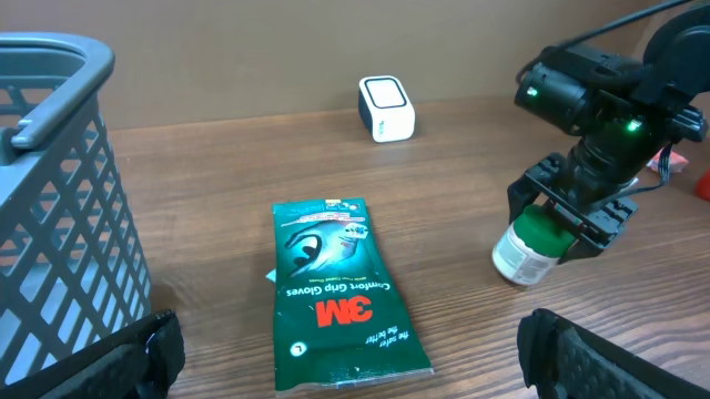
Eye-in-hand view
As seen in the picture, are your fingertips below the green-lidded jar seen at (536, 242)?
Yes.
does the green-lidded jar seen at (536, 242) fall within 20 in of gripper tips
Yes.
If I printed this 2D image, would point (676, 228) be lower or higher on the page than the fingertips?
In the 2D image, point (676, 228) appears higher than the fingertips.
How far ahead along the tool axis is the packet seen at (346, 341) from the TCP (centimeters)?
17.3 cm in the pointing direction.
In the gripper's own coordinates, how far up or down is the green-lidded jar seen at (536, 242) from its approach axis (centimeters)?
You'd move 14.4 cm down.
